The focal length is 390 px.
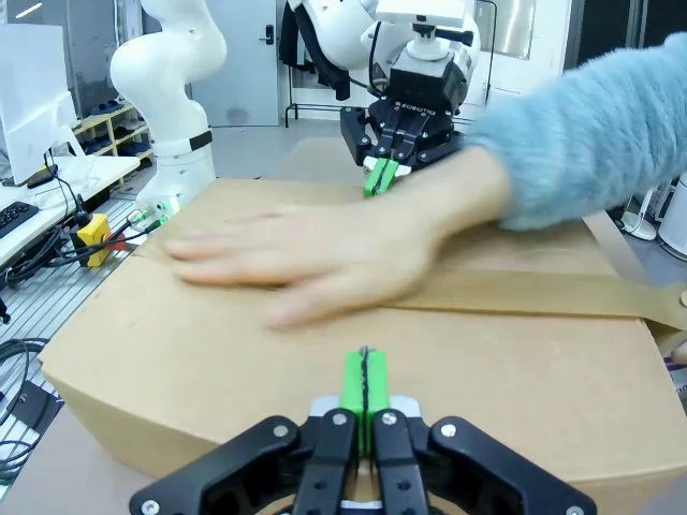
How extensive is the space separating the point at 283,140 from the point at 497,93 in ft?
7.29

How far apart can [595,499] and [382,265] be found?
0.17 metres

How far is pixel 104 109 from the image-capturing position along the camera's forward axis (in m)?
2.52

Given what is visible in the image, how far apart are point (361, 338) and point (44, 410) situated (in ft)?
1.51

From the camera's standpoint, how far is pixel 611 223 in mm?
522

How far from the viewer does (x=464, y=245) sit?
263 millimetres

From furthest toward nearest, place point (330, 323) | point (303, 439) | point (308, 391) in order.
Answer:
point (330, 323) > point (308, 391) > point (303, 439)

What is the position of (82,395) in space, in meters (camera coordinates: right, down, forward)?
(-0.130, 0.064, 0.151)

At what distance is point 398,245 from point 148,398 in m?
0.15

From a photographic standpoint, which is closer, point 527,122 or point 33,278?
point 527,122

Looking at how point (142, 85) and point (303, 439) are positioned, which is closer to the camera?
point (303, 439)

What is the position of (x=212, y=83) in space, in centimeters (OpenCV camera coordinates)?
(-142.3, -197.5, 362.7)

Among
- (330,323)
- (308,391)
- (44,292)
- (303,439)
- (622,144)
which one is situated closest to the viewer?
(303,439)

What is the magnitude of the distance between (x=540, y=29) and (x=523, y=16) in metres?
0.23

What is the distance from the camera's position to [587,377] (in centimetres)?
16.3

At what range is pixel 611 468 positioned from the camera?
0.12 metres

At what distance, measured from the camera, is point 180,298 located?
0.21 meters

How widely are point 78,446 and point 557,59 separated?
446.8 cm

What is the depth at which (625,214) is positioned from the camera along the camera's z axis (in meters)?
2.43

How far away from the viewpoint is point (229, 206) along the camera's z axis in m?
0.30

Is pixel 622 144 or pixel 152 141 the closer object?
pixel 622 144

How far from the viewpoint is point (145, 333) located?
183mm

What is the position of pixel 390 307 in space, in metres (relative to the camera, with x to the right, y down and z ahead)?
(0.025, 0.022, 0.207)
